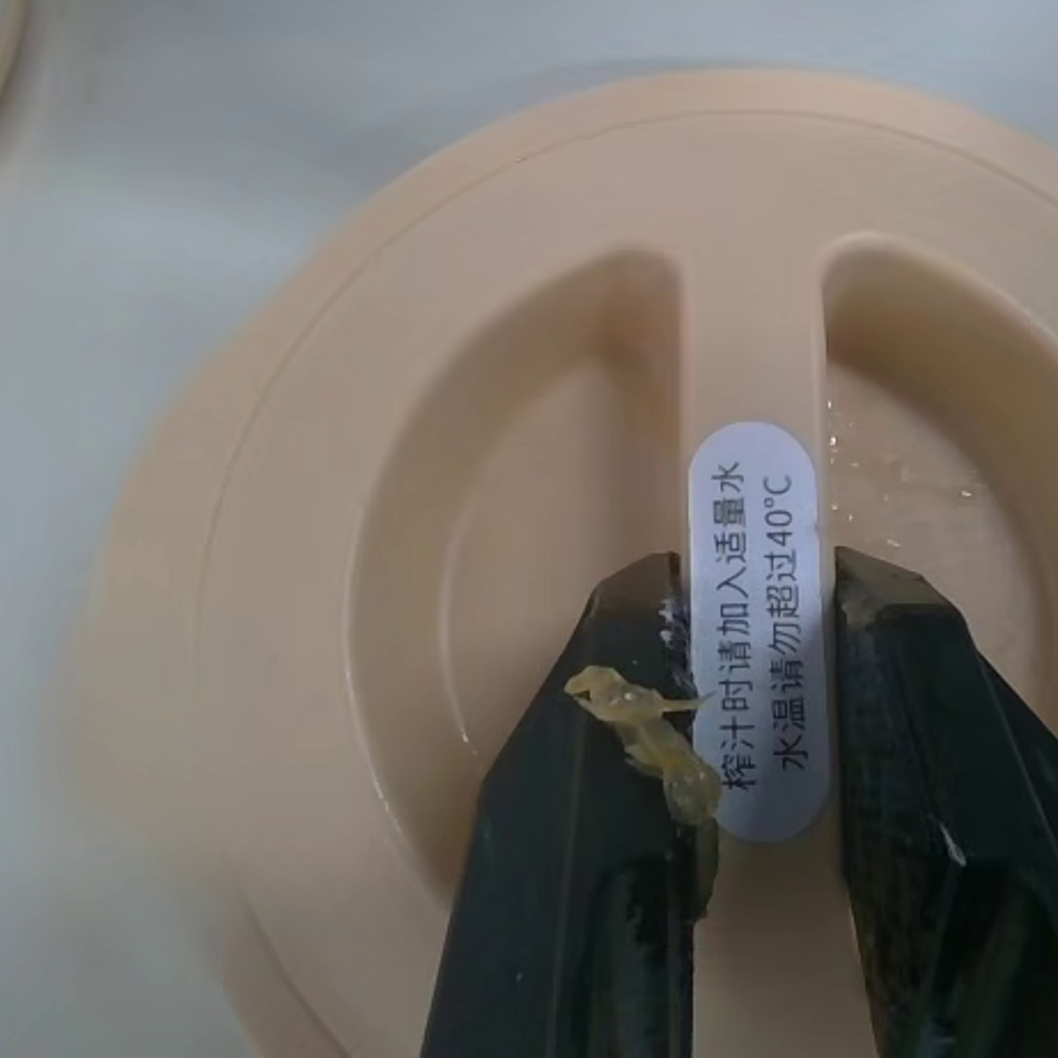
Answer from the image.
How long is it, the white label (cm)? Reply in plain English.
Measured end to end, the white label is approximately 4 cm.

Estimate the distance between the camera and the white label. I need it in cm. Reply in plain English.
From the lens, the white label is about 9 cm away.

